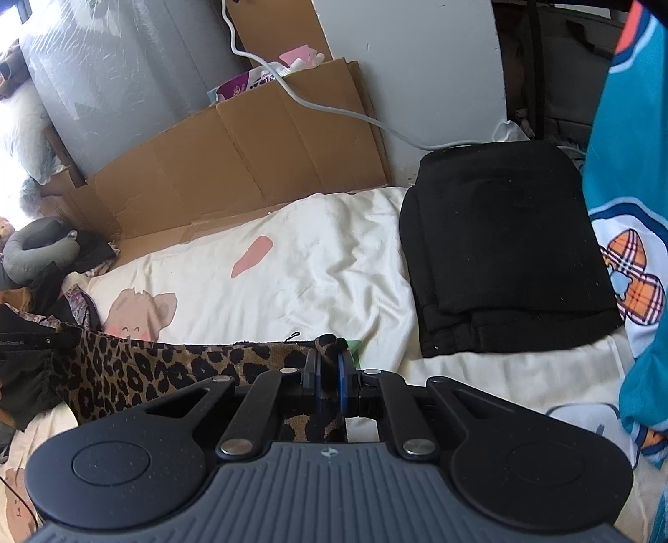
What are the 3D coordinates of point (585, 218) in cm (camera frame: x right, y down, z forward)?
(27.7, -7.2, 25.0)

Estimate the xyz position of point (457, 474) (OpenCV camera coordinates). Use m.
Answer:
(0.023, 0.036, 0.047)

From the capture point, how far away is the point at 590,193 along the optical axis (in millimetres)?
247

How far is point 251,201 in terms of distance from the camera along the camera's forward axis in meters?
0.562

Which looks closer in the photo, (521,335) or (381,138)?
(521,335)

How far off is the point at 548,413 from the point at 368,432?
14.9 cm

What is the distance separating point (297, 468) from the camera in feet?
0.169

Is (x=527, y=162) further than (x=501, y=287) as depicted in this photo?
Yes

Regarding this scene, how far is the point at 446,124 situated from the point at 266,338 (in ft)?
1.251

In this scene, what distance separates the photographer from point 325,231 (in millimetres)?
410

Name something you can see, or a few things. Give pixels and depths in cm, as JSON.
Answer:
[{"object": "folded black garment", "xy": [501, 250], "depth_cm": 26.2}]

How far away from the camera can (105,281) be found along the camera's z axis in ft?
1.892

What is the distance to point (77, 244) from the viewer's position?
0.663 m

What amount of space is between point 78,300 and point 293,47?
70.4 centimetres

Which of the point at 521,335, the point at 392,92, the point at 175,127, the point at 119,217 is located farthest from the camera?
the point at 119,217

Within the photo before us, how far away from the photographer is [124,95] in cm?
45.9

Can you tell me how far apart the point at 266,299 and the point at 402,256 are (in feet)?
0.555

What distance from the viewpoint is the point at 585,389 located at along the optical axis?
189 mm
